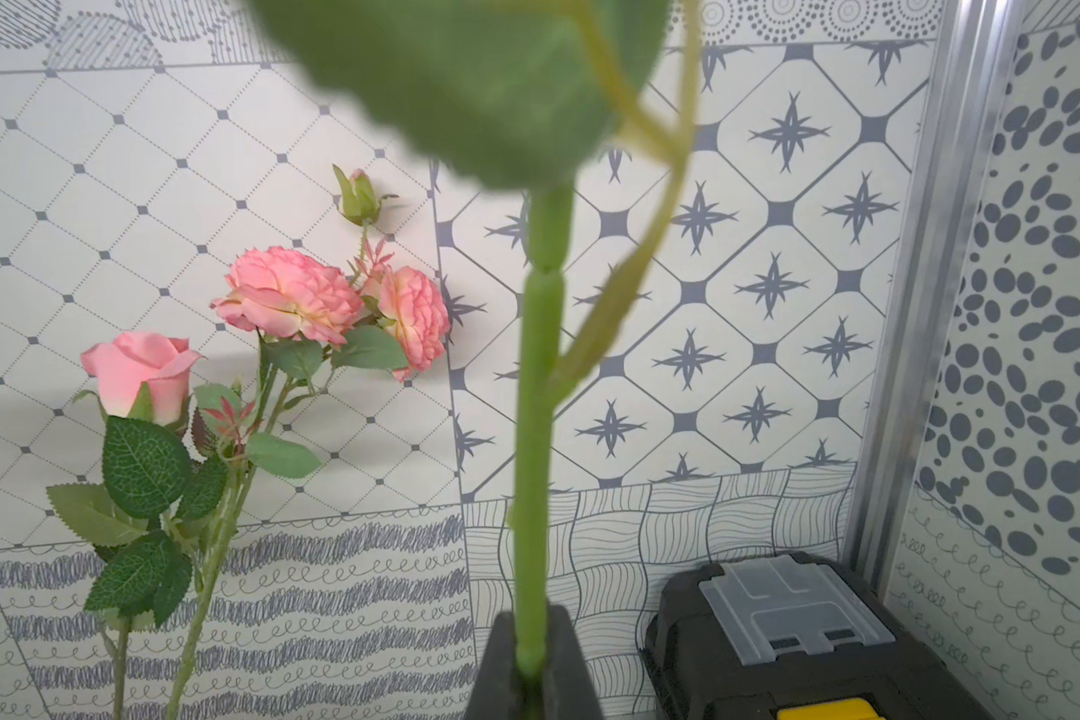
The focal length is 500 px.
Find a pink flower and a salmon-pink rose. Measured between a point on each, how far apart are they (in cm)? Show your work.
Pink flower: pixel (412, 303), depth: about 31.4 cm
Salmon-pink rose: pixel (289, 297), depth: about 26.6 cm
Offset in the image plane: about 5.6 cm
Depth offset = 31.4 - 26.6 = 4.8 cm
Distance = sqrt(offset in the image plane^2 + depth offset^2) = sqrt(5.6^2 + 4.8^2) = 7.4 cm
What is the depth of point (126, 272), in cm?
36.7
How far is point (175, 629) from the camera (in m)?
0.465
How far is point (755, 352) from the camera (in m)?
0.438
